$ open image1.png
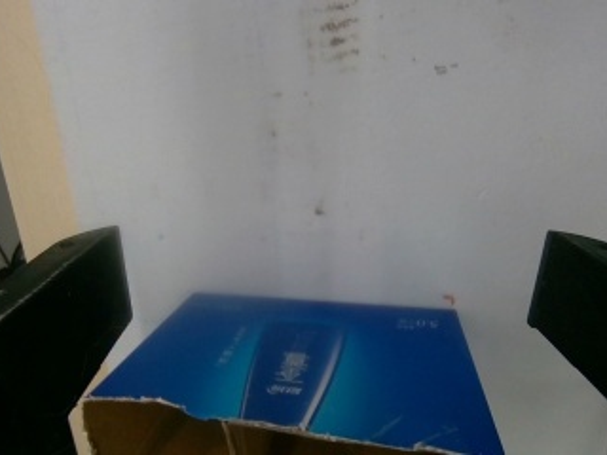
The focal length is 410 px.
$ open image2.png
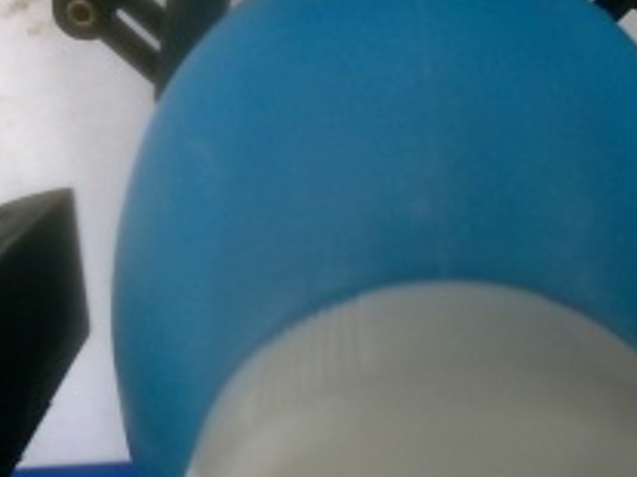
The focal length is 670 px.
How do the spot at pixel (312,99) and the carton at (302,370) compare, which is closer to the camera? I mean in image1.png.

carton at (302,370)

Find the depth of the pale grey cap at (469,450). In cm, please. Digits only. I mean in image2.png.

4.6

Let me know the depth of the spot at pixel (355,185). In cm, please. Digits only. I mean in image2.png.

6.8

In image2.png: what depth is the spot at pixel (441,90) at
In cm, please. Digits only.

7.0

